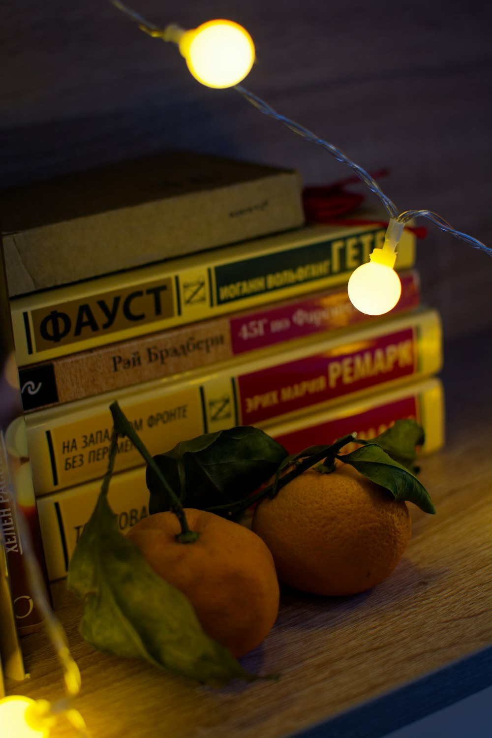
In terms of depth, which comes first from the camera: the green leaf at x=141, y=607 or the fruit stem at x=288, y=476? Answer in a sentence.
Of the fruit stem at x=288, y=476 and the green leaf at x=141, y=607, the one nearer the lens is the green leaf.
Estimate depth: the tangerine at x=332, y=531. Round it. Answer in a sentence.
From the lens, the tangerine at x=332, y=531 is about 44 cm away.
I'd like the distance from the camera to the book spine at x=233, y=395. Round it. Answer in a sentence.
The distance from the camera to the book spine at x=233, y=395 comes out to 52 cm.
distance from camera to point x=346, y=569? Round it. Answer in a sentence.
Relative to the camera, point x=346, y=569 sits at a depth of 45 cm.
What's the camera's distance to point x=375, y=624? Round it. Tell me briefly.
Point x=375, y=624 sits 45 cm from the camera.
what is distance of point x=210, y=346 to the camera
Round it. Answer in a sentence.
Relative to the camera, point x=210, y=346 sits at a depth of 51 cm.
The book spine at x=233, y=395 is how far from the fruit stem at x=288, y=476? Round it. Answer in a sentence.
Going straight from the fruit stem at x=288, y=476 to the book spine at x=233, y=395 covers 6 cm.
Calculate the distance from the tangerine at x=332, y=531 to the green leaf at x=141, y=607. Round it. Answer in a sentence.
From the tangerine at x=332, y=531 to the green leaf at x=141, y=607 it is 8 cm.
